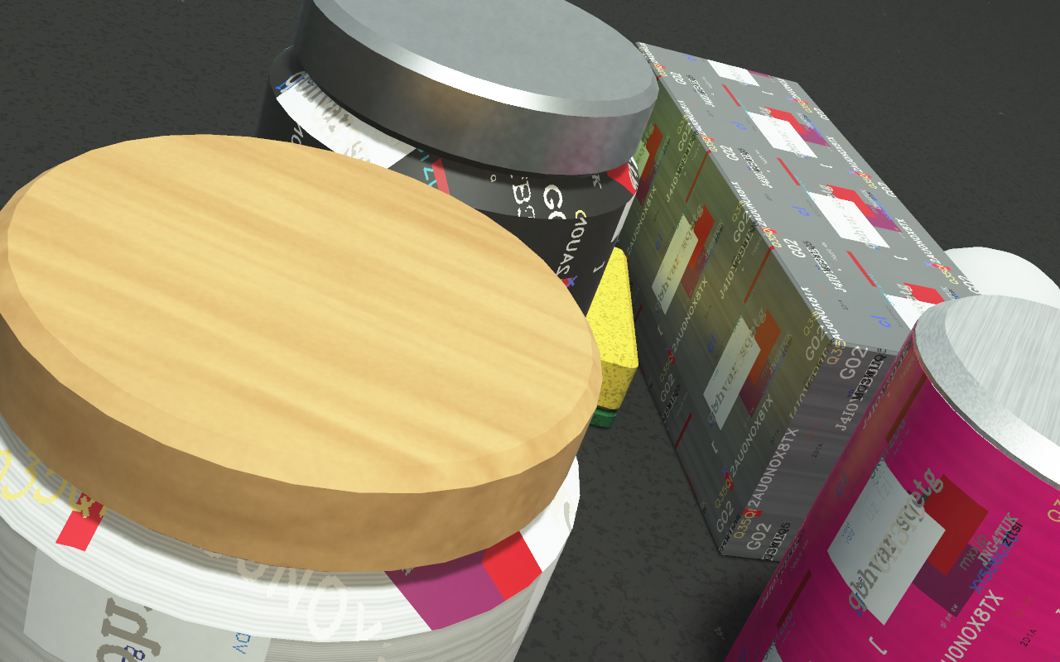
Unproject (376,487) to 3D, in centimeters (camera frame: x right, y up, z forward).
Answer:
(-1.5, -1.6, 12.6)

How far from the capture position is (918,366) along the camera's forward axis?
9.16 inches

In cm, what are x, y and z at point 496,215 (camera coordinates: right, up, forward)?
(-0.6, 1.9, 20.9)

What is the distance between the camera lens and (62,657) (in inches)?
5.31

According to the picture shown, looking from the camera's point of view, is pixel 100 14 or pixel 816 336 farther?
pixel 100 14

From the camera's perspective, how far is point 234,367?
0.13 m

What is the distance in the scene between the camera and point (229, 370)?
0.432 ft

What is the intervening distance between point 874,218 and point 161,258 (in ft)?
0.93

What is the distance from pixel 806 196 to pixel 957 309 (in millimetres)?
141

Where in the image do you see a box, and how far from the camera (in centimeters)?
[765, 290], 34.1 centimeters

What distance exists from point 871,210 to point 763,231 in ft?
0.20

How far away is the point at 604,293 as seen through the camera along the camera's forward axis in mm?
392

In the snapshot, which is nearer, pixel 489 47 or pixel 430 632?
pixel 430 632

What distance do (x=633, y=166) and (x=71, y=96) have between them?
278 millimetres

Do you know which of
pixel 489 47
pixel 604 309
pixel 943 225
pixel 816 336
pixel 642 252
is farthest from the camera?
pixel 943 225

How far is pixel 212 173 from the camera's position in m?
0.17

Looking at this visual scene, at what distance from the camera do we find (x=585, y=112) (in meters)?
0.21

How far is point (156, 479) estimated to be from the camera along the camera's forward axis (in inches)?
4.88
